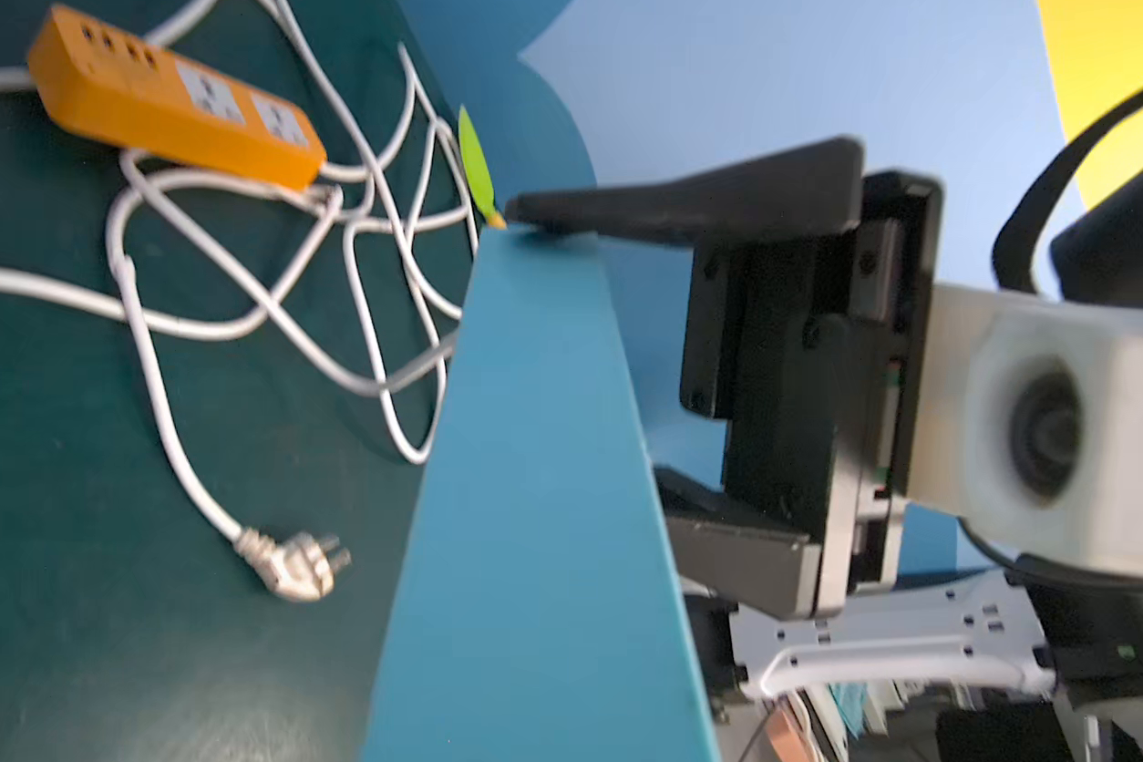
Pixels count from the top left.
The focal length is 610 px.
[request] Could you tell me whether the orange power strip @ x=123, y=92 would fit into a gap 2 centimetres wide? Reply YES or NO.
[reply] NO
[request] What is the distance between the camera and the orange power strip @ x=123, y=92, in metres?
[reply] It's roughly 0.297 metres from the lens.
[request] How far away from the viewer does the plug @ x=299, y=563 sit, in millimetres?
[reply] It's roughly 341 millimetres from the lens.
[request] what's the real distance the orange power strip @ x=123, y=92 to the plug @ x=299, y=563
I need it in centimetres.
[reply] Just about 24.3 centimetres.
